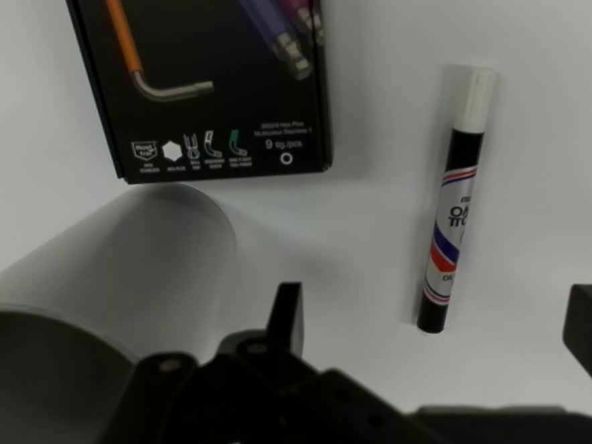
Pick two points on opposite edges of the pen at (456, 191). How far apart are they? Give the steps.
Real size: about 14.1 cm
Edges: (427, 332), (482, 68)
Apparent size = sqrt((482 - 427)^2 + (332 - 68)^2) = 270 px
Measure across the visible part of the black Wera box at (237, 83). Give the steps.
Real size: about 9.6 cm
Edges: (93, 92), (325, 79)
Apparent size = sqrt((325 - 93)^2 + (92 - 79)^2) = 232 px
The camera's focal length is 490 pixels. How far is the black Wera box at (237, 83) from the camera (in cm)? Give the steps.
Depth = focal length * real size / apparent size = 490 * 9.6 / 232 = 20.3 cm
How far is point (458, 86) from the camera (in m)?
0.232
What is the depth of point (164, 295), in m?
0.174
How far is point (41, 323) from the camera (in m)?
0.205
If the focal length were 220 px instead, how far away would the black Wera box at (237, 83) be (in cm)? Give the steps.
Depth = focal length * real size / apparent size = 220 * 9.6 / 232 = 9.1 cm
